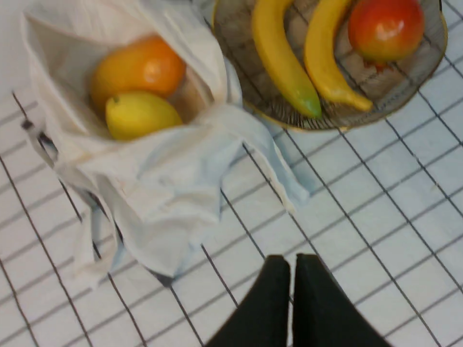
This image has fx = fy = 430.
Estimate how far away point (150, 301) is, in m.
0.437
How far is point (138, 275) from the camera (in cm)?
44.5
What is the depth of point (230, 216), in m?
0.454
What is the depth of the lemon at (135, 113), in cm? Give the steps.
True size ≈ 5.8 cm
Opposite edges: (106, 123), (168, 103)
Size in pixels = √((168 − 106)² + (123 − 103)²) = 65 px
Distance from the camera = focal length × true size / size in pixels = 430 × 5.8 / 65 = 38.4 cm
